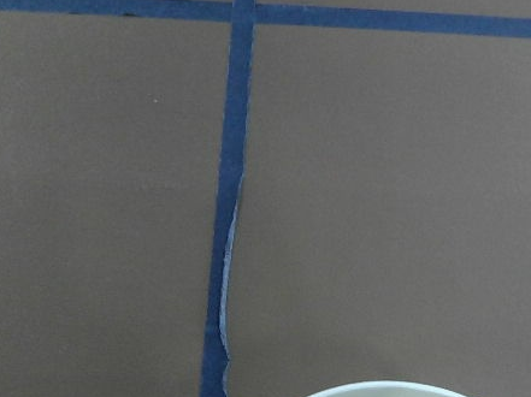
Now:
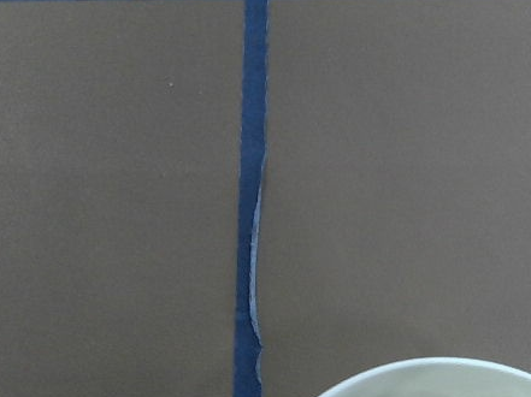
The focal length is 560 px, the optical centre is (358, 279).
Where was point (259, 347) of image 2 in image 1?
[227, 359]
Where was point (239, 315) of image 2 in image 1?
[208, 328]
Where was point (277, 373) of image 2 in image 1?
[242, 386]
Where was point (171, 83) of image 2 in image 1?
[156, 100]
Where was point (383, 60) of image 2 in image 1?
[362, 90]
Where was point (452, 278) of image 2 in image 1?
[415, 303]
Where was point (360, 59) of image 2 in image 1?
[340, 87]
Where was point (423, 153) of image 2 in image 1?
[394, 181]
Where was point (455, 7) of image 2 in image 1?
[434, 43]
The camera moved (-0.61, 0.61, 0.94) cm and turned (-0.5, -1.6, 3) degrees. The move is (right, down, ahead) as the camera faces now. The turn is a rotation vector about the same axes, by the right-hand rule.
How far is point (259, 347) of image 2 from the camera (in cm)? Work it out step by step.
Match in image 1: (227, 359)
Lens distortion: small
Without the rotation = (227, 359) rotated by (0.5, 1.6, -3) degrees = (248, 360)
Disparity in y = 360 − 347 = 13 px
Pixels from centre = 360 − 279 = 81 px
Depth = (focal length × move down − pixels from centre × move ahead) / disparity = (560 × 0.61 − 81 × 0.94) / 13 = (341.6 − 76.14) / 13 = 265.46 / 13 = 20.4 cm
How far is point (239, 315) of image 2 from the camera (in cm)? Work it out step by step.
Match in image 1: (208, 328)
Lens distortion: small
Without the rotation = (208, 328) rotated by (0.5, 1.6, -3) degrees = (227, 330)
Disparity in y = 330 − 315 = 15 px
Pixels from centre = 330 − 279 = 51 px
Depth = (focal length × move down − pixels from centre × move ahead) / disparity = (560 × 0.61 − 51 × 0.94) / 15 = (341.6 − 47.94) / 15 = 293.66 / 15 = 19.6 cm
